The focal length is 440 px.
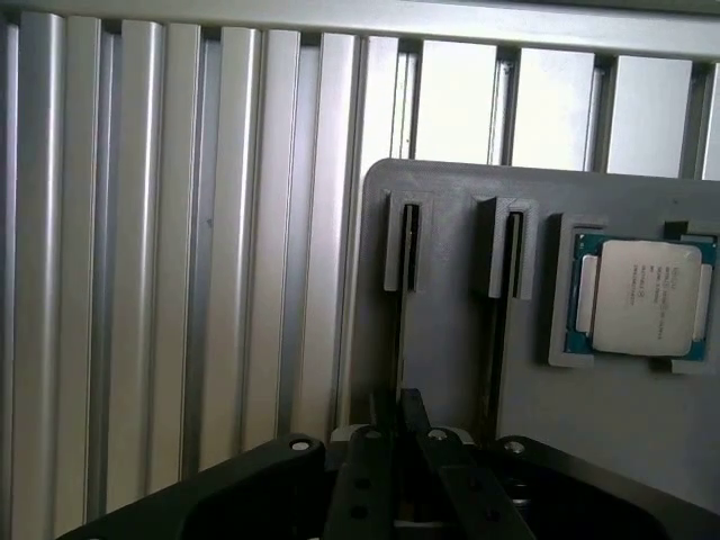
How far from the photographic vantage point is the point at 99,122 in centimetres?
18.0

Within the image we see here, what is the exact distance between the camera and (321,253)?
0.182m

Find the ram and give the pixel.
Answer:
[395,338]

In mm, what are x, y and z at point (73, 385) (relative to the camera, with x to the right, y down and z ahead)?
(-120, 46, 185)

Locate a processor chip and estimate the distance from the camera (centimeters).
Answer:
(641, 298), 16.1 centimeters

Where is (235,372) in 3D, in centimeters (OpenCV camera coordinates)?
(-5.2, 4.1, 18.5)

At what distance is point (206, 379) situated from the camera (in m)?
0.185

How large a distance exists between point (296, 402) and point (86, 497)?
9.8 cm

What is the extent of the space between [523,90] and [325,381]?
0.144 m

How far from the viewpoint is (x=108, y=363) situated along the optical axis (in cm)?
18.6

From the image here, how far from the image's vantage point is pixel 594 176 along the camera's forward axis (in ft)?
0.567

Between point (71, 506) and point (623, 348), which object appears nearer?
point (623, 348)

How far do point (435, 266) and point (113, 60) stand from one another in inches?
6.15

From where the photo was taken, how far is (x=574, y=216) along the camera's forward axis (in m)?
0.163

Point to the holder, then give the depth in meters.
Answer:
(450,349), 0.176 meters

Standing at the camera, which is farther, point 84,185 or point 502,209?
point 84,185

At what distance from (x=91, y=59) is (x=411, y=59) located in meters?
0.129

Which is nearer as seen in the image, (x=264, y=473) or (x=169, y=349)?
(x=264, y=473)

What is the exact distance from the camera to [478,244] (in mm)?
170

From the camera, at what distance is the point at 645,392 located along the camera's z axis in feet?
0.578
